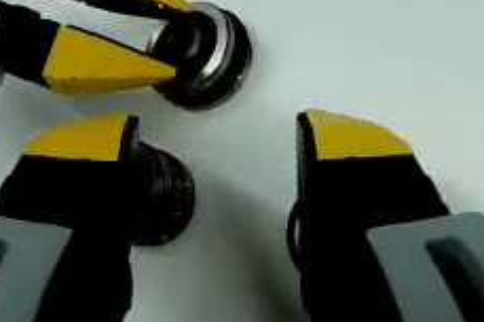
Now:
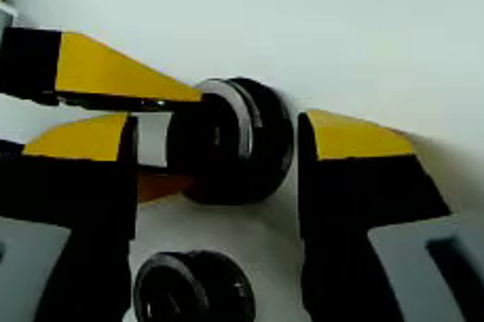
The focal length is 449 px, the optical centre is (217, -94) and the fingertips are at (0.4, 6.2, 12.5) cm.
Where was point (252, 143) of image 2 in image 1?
[220, 63]
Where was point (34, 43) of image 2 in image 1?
out of view
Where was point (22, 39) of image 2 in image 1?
out of view
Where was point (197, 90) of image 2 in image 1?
[191, 6]
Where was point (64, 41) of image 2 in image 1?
out of view
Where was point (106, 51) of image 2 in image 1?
out of view
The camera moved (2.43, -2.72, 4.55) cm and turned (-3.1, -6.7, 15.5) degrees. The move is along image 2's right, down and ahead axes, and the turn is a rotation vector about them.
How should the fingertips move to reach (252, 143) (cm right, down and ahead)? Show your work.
Same point in image 1: (220, 63)
Lens distortion: too large to triangulate
Depth by eye ≈ 11.3 cm
Right of the camera ≈ 1.0 cm
Down from the camera ≈ 6.6 cm
Offset = (right, down, depth) - fingertips = (1.0, 6.6, 11.3) - (0.4, 6.2, 12.5) = (0.6, 0.4, -1.2) cm
Would closing now pinch that exact spot? yes
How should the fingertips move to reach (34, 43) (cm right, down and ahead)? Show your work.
Same point in image 1: out of view, so can't triangulate
Depth by eye ≈ 13.2 cm
Right of the camera ≈ -5.9 cm
Down from the camera ≈ 4.4 cm
Offset = (right, down, depth) - fingertips = (-5.9, 4.4, 13.2) - (0.4, 6.2, 12.5) = (-6.3, -1.8, 0.7) cm
Would closing now pinch that exact spot? no
